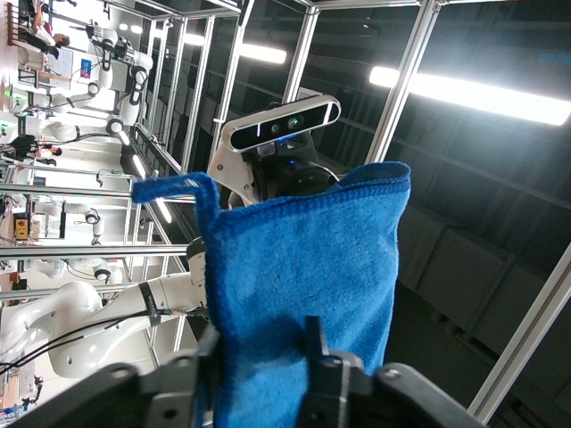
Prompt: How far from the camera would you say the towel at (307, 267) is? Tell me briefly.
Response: Its depth is about 15.9 cm.

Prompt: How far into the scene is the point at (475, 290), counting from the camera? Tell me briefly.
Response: 219.4 cm or so.

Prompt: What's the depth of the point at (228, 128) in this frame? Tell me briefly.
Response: Roughly 31.1 cm.

